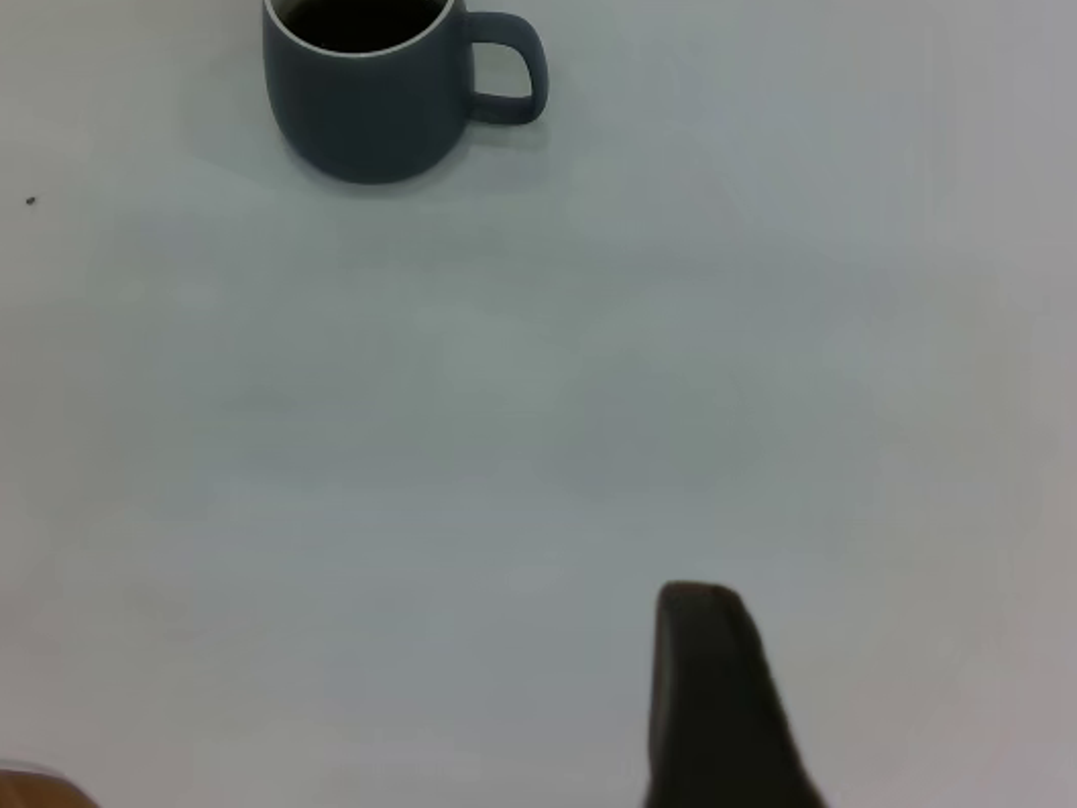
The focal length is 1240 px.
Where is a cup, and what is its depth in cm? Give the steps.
Position in the image: (375, 114)
Endpoints: (269, 98), (464, 6)
Size in pixels = sqrt((464 - 269)^2 + (98 - 6)^2) = 216 px
True size: about 9.9 cm
Depth = focal length * true size / size in pixels = 1240 * 9.9 / 216 = 56.8 cm
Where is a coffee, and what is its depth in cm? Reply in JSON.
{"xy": [353, 15], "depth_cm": 58.6}
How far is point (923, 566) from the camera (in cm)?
48.7
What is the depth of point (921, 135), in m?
0.59
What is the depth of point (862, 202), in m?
0.57
